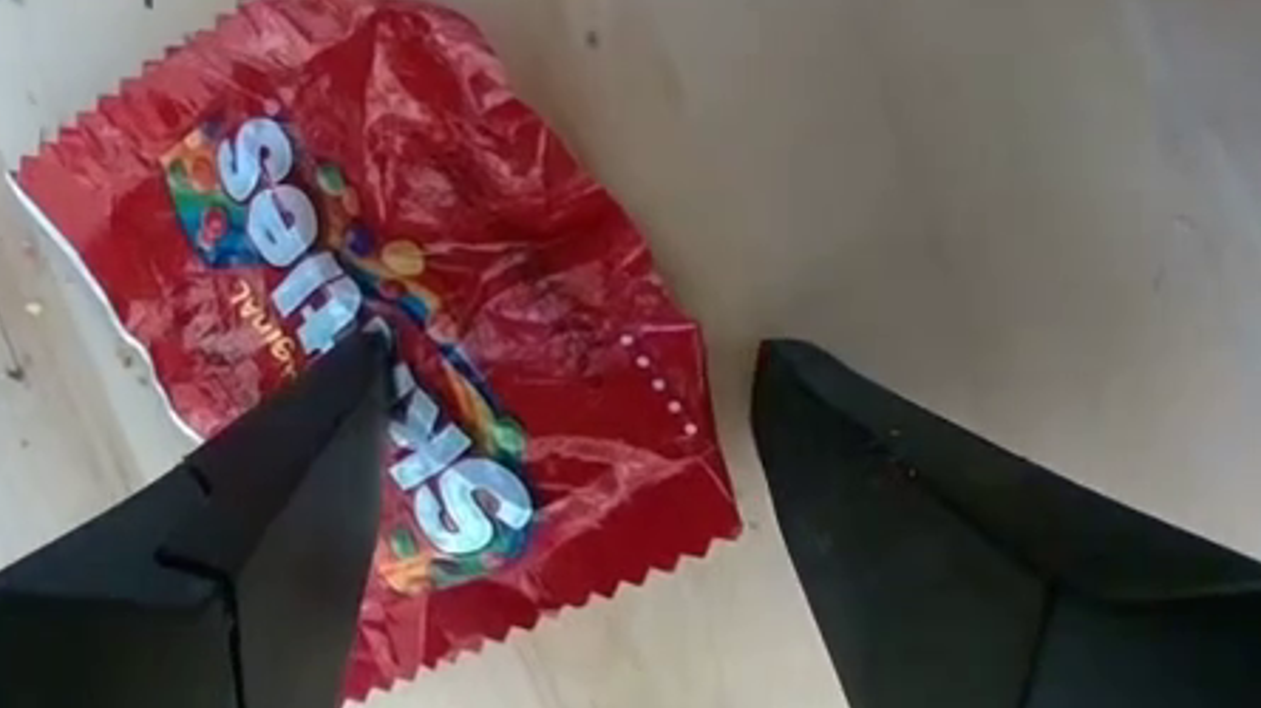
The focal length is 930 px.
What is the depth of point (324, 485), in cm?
7.9
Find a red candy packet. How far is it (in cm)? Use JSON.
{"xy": [318, 191], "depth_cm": 10.1}
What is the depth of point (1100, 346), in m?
0.086
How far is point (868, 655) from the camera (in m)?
0.082
